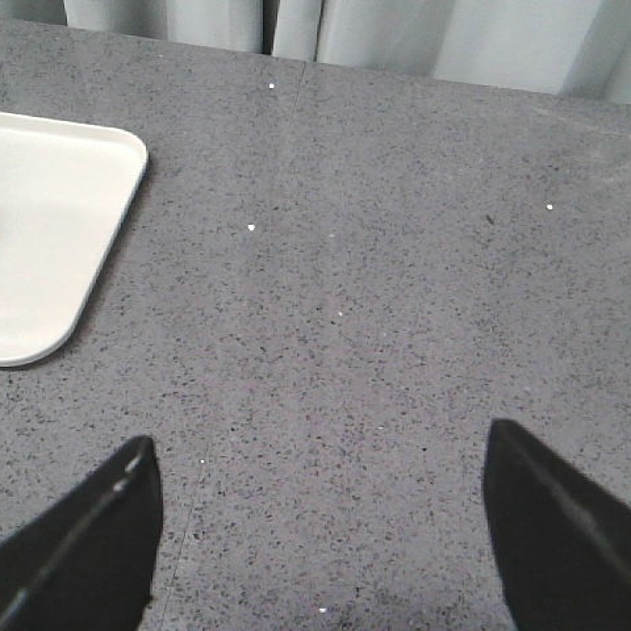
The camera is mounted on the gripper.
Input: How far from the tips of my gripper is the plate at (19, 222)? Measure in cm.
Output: approx. 40.1 cm
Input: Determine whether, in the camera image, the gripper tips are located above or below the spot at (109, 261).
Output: below
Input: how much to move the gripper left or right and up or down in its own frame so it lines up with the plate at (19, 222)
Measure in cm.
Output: left by 21.0 cm; down by 3.6 cm
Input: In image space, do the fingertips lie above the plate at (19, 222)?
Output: no
